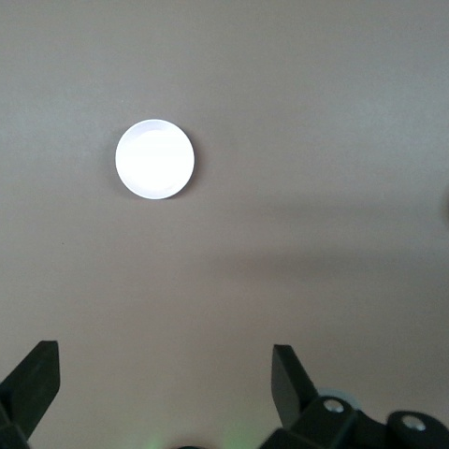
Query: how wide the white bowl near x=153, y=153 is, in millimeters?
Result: The white bowl near x=153, y=153: about 125 mm.
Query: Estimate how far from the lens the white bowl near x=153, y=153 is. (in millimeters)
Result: 589 mm.
